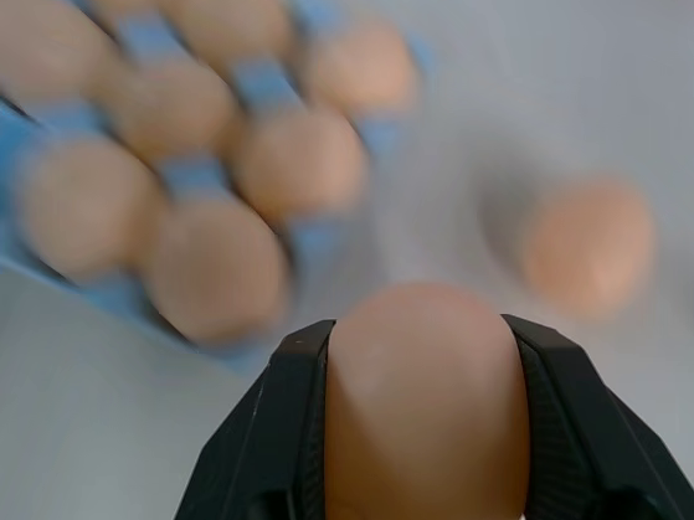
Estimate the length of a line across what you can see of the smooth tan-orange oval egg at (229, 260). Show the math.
Physical size ~ 4.3 cm
Edge pixels: (169, 321), (265, 224)
Apparent size = sqrt((265 - 169)**2 + (321 - 224)**2) = 136 px
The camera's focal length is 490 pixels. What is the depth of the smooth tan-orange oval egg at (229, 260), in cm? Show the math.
Depth = focal length * physical size / apparent size = 490 * 4.3 / 136 = 15.5 cm
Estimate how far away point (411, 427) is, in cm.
7.2
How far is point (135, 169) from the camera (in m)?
0.165
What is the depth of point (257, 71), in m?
0.185
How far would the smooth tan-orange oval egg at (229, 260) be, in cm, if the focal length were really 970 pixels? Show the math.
Depth = focal length * physical size / apparent size = 970 * 4.3 / 136 = 30.7 cm
